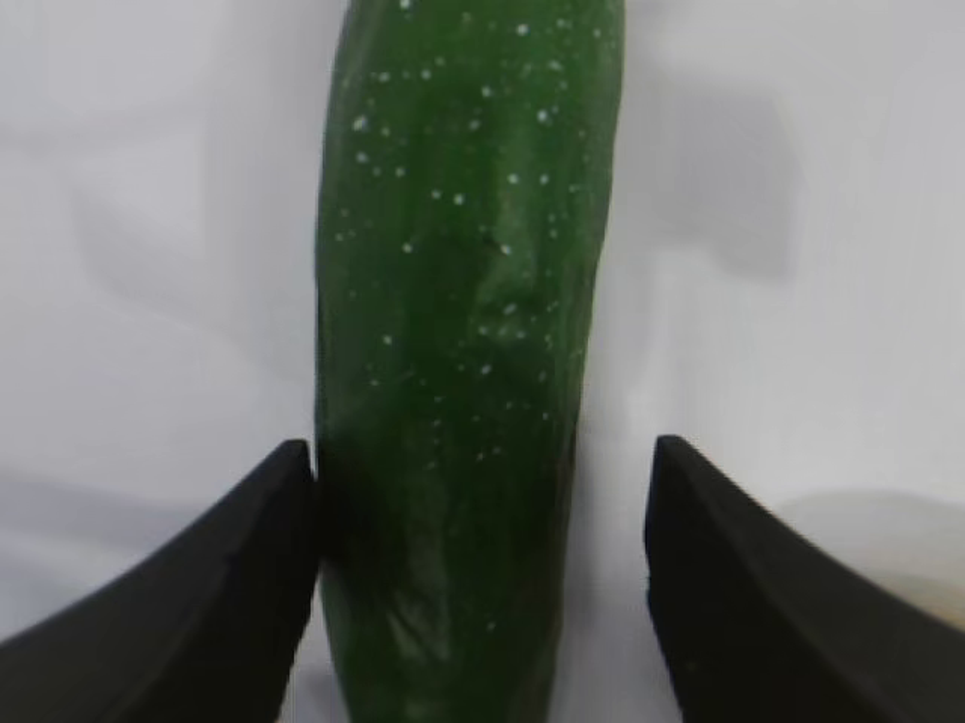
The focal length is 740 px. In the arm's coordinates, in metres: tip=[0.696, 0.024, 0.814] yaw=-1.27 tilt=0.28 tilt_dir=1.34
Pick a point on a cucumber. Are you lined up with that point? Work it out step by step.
Cucumber: pixel (460, 347)
Where the gripper would land: (478, 489)
Error right in the picture ~ 0.000 m
Error up in the picture ~ 0.028 m
Picture right, in the arm's axes = (cos(yaw), sin(yaw)) = (cos(-1.27), sin(-1.27)) = (0.296, -0.955)
Picture up, in the arm's axes = (-sin(yaw), cos(yaw)) = (0.955, 0.296)
Move = error right * picture right + error up * picture up = 0.000 * (0.296, -0.955) + 0.028 * (0.955, 0.296) = (0.027, 0.008) m
Target = tip + move = (0.696, 0.024) + (0.027, 0.008) = (0.723, 0.032) m
Distance to move = sqrt(0.027**2 + 0.008**2) = 0.028 m
Lined up (within 0.02 m)? 0.028 >= 0.02, so no
